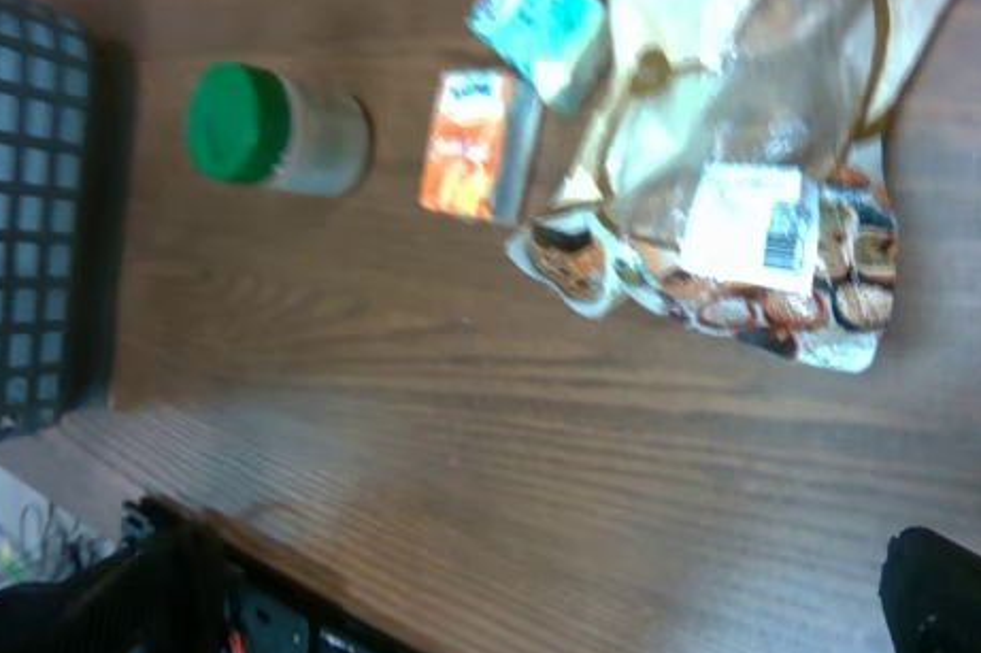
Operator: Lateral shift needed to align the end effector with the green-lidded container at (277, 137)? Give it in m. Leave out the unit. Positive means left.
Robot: 0.155
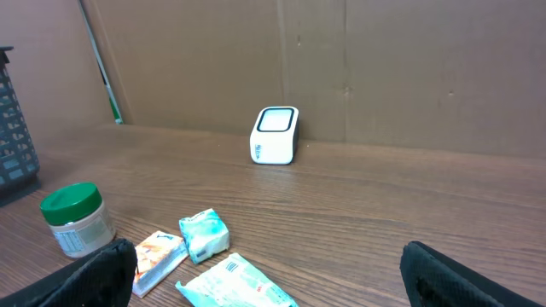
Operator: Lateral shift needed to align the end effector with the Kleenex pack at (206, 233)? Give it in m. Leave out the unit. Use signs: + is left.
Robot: 0.083
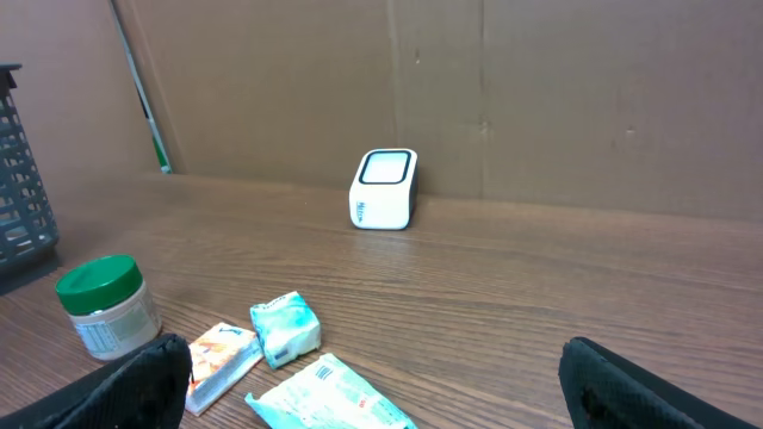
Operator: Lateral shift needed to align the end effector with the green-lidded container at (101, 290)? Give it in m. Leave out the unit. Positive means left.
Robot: 0.251
